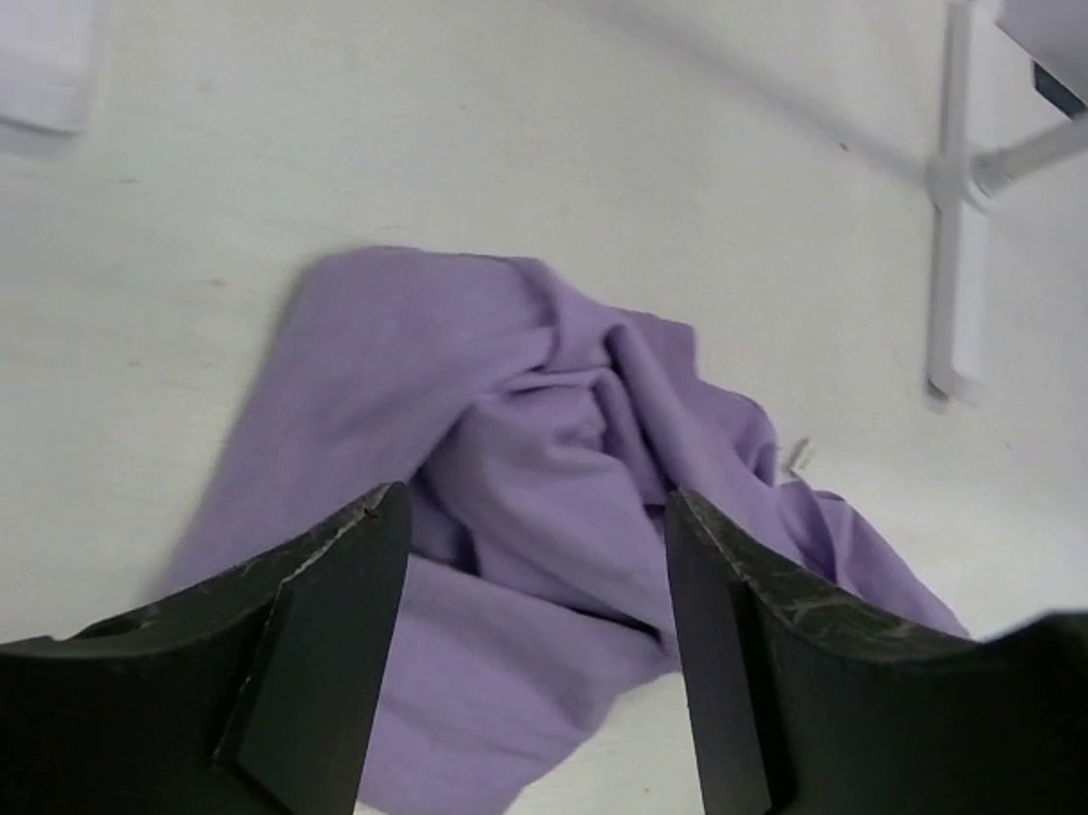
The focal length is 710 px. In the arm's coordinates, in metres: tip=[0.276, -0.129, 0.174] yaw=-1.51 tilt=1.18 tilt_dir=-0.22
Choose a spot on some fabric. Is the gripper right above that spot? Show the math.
Fabric: at (541, 413)
Spot straight below the gripper: (333, 533)
Gap right in the image ≈ 0.069 m
Gap up in the image ≈ 0.049 m
Image right, in the arm's axes = (cos(yaw), sin(yaw)) = (cos(-1.51), sin(-1.51)) = (0.061, -0.998)
Image up, in the arm's axes = (-sin(yaw), cos(yaw)) = (0.998, 0.061)
Move = gap right × image right + gap up × image up = 0.069 × (0.061, -0.998) + 0.049 × (0.998, 0.061) = (0.053, -0.066) m
Goal = tip + move = (0.276, -0.129) + (0.053, -0.066) = (0.329, -0.195) m
Distance to move = √(0.053² + (-0.066)²) = 0.085 m
Lined up (within 0.02 m)? 0.085 ≥ 0.02, so no
